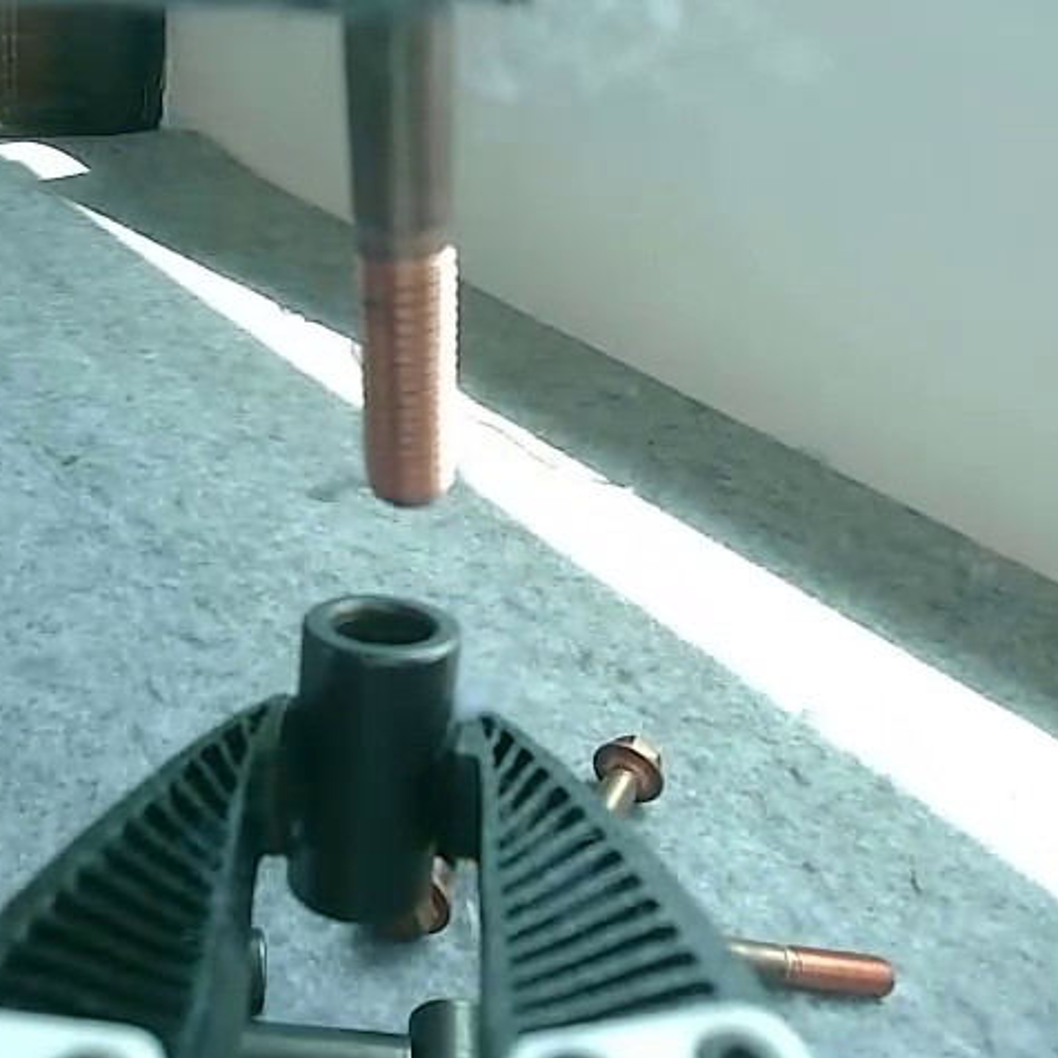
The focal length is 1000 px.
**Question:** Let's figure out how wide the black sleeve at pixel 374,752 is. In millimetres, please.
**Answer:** Around 20 millimetres, I'd say.

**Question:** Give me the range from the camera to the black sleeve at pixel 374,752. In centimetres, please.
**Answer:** Close to 11.8 centimetres.

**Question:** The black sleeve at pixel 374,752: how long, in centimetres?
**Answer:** Around 4.0 centimetres, longest side.

